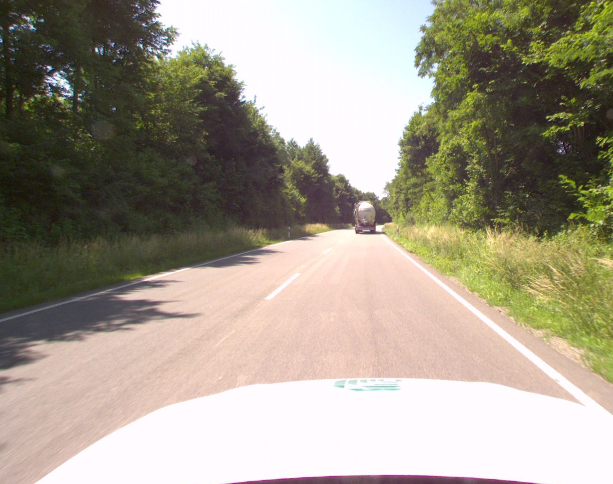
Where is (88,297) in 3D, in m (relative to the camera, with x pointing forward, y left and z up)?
(9.12, 4.23, -1.07)

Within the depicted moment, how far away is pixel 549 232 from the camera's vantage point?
45.7 ft

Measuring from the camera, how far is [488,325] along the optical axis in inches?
228

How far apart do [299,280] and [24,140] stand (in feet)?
42.4

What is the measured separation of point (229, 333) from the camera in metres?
6.10

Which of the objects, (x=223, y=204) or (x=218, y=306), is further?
(x=223, y=204)

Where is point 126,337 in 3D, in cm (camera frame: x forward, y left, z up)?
(612, 235, -124)

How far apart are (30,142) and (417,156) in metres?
37.7

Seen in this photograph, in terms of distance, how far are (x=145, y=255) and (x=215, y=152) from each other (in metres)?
24.2

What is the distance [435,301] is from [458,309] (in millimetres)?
821

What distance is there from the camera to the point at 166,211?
25.2 metres

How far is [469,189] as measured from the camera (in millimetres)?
23848

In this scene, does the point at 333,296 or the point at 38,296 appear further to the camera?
the point at 38,296

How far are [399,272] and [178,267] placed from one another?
748 cm

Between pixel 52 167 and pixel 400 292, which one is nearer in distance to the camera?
pixel 400 292

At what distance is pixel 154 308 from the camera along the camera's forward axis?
7.99 m

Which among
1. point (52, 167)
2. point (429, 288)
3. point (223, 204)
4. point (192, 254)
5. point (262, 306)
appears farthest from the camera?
point (223, 204)

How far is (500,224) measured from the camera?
19068 mm

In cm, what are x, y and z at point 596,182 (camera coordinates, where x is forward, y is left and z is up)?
(1223, -926, 186)

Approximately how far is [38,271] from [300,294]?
5.96 meters

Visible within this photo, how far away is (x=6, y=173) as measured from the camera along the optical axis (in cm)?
1482

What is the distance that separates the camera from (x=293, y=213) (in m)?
59.1

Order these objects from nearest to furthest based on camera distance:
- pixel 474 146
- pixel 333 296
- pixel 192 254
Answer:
pixel 333 296 → pixel 192 254 → pixel 474 146
